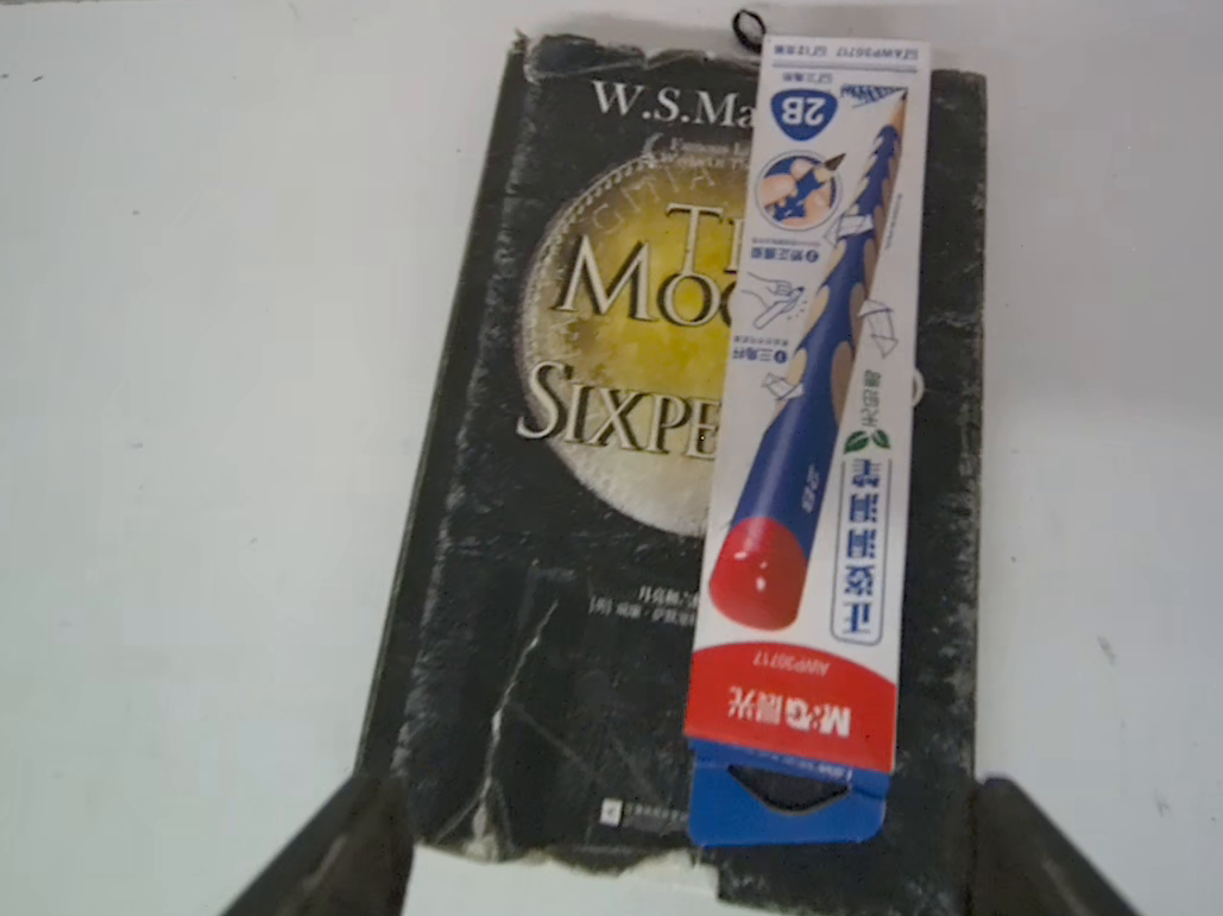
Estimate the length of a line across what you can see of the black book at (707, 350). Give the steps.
Real size: about 21.0 cm
Edge pixels: (657, 854), (736, 59)
Size in the image = sqrt((736 - 657)^2 + (854 - 59)^2) = 799 px
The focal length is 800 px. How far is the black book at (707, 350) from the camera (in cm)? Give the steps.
Distance from the camera = focal length * real size / size in the image = 800 * 21.0 / 799 = 21.0 cm
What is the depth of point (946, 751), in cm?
19.3
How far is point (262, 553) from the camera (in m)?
0.237
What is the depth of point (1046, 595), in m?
0.221
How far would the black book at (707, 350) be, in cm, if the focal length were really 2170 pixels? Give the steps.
Distance from the camera = focal length * real size / size in the image = 2170 * 21.0 / 799 = 57.0 cm
